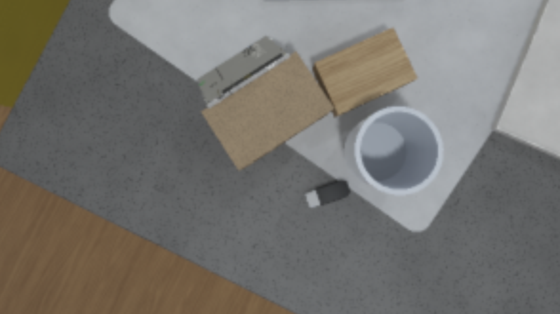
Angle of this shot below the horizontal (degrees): 90
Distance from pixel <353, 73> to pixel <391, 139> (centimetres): 9
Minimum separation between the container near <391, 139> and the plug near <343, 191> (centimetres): 1
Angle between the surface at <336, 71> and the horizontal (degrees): 0
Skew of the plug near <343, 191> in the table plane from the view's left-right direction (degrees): 19
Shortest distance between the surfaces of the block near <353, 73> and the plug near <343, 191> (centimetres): 7
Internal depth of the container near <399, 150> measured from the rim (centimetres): 12
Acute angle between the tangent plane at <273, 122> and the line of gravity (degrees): 90
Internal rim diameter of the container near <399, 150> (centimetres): 7
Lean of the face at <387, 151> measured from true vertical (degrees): 90
